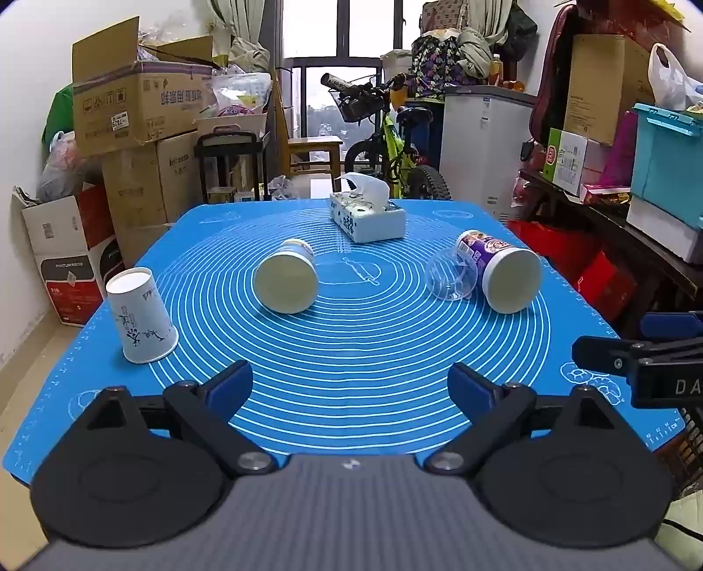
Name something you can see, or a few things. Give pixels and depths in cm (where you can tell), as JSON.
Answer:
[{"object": "tissue box", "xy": [367, 215], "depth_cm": 48.9}, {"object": "blue mat", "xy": [352, 351], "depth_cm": 30.6}, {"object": "purple-labelled cup", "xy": [503, 270], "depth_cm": 33.0}, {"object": "clear plastic cup", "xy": [451, 274]}, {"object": "white paper cup", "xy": [141, 315], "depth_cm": 25.6}, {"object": "blue-labelled cup", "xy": [288, 276], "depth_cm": 33.2}]

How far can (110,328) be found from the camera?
311 mm

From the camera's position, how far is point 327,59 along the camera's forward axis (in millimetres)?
2482

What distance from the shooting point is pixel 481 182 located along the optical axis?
140.2cm

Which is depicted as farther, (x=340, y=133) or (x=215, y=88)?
(x=340, y=133)

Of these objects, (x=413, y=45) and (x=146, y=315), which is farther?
(x=413, y=45)

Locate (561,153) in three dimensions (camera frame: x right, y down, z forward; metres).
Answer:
(0.746, -0.480, 0.921)

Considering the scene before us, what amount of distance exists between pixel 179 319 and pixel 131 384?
103mm

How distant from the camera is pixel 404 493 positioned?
5.0cm

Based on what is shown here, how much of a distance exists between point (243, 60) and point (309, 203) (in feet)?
4.422

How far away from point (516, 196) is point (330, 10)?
2.509 meters

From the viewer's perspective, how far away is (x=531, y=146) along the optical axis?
3.988ft

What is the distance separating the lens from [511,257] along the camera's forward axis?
325 millimetres

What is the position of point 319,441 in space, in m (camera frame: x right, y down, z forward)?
(-0.024, 0.112, 0.221)

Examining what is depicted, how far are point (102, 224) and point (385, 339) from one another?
100.7 centimetres

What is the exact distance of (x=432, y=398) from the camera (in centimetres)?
25.6

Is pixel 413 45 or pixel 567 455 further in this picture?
pixel 413 45

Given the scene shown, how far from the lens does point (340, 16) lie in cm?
224.3
